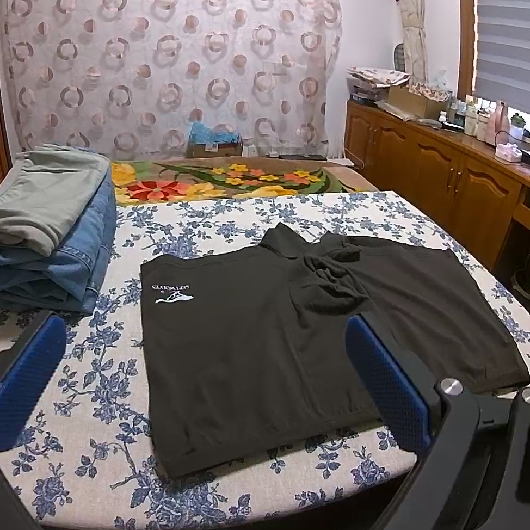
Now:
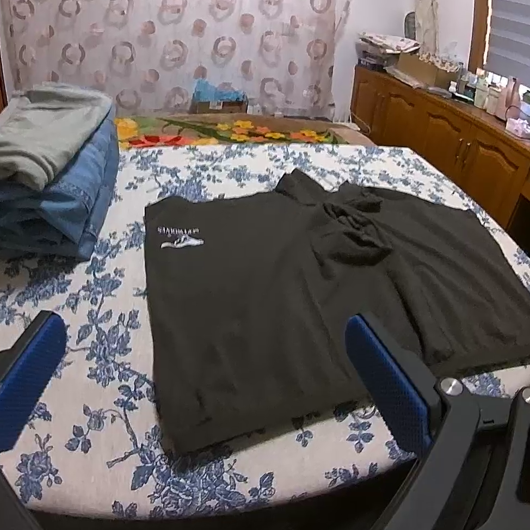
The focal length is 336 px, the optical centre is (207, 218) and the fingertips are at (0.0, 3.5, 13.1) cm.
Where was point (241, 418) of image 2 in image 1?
[224, 449]
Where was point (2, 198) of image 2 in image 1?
[13, 261]
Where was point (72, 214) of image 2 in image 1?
[76, 275]
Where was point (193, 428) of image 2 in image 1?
[181, 457]
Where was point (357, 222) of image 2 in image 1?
[334, 274]
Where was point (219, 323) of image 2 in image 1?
[205, 369]
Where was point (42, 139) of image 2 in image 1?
[46, 205]
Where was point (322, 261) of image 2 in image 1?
[300, 311]
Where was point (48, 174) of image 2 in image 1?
[54, 241]
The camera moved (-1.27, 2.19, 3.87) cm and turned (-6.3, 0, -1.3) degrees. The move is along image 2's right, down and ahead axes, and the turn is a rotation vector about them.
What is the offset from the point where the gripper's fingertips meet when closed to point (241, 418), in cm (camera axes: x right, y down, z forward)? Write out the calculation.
Match in image 1: (224, 449)
Lens distortion: too large to triangulate
Depth by eye: about 16.7 cm
Right of the camera: about 2.0 cm
Down from the camera: about 11.5 cm
From the fingertips = (right, down, depth) - fingertips = (2.0, 11.5, 16.7) - (0.0, 3.5, 13.1) = (2.0, 8.0, 3.6) cm
Between the fingers? no
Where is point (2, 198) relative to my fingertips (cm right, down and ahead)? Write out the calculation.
Match in image 1: (13, 261)
Lens distortion: too large to triangulate
Depth by eye: about 23.7 cm
Right of the camera: about -16.7 cm
Down from the camera: about -1.6 cm
From the fingertips = (right, down, depth) - fingertips = (-16.7, -1.6, 23.7) - (0.0, 3.5, 13.1) = (-16.7, -5.1, 10.6) cm
Between the fingers? no
